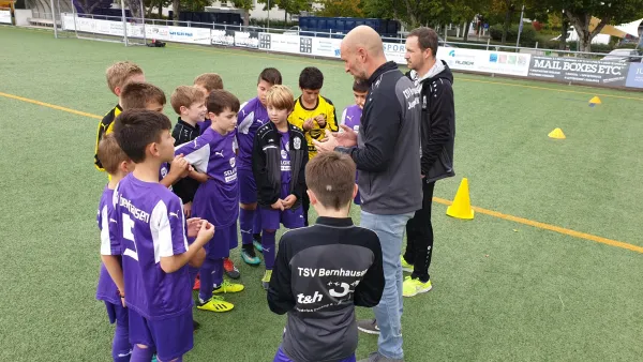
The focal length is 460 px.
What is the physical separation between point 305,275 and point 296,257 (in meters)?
0.09

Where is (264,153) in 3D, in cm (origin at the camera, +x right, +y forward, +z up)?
(-44, 353, 21)

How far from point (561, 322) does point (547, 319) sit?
99 millimetres

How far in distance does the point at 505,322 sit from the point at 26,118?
351 inches

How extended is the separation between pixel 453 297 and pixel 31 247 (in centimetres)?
384

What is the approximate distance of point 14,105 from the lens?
377 inches

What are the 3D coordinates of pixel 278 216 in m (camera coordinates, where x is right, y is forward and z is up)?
(-0.35, 3.76, -0.29)

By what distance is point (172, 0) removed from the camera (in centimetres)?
3706

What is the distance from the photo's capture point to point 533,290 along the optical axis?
158 inches

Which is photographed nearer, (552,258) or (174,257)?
(174,257)

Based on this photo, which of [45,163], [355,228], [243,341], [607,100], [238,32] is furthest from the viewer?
[238,32]

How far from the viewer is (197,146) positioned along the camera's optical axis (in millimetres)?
3219

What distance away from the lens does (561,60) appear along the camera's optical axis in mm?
16703

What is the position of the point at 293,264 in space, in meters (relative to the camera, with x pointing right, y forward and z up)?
(-0.12, 2.00, -0.36)

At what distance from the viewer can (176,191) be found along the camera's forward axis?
3.48 meters

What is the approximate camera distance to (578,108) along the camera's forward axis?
1228 cm

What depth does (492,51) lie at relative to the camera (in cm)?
1788

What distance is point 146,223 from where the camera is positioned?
84.0 inches

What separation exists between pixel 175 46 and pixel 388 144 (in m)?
24.4

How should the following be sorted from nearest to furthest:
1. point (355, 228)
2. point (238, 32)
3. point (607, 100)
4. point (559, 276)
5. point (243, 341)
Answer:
point (355, 228) → point (243, 341) → point (559, 276) → point (607, 100) → point (238, 32)

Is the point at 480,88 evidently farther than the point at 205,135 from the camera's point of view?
Yes

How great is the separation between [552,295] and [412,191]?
2.12m

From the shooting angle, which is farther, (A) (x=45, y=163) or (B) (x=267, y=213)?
(A) (x=45, y=163)
